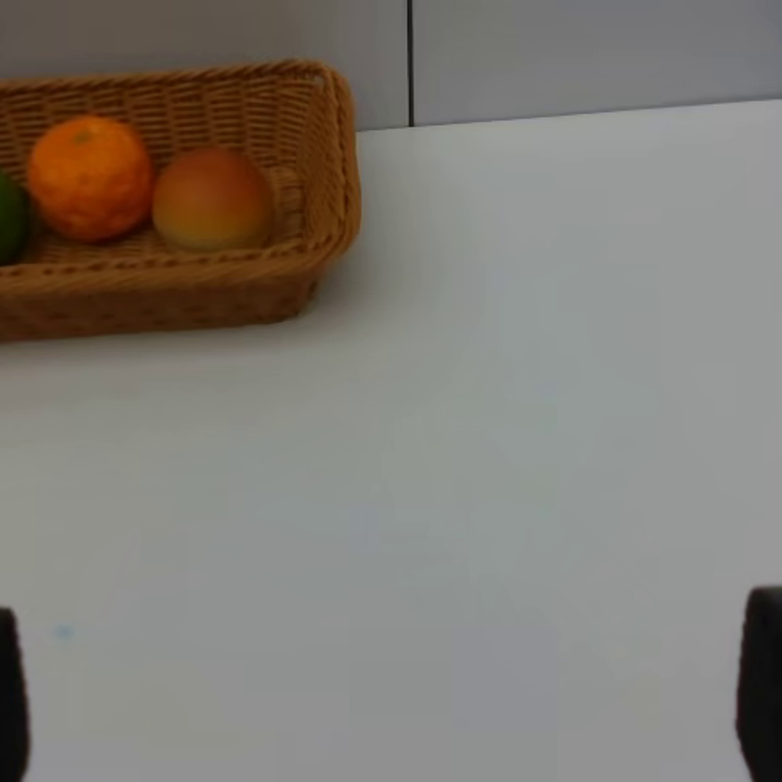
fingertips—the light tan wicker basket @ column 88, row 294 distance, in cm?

40.7 cm.

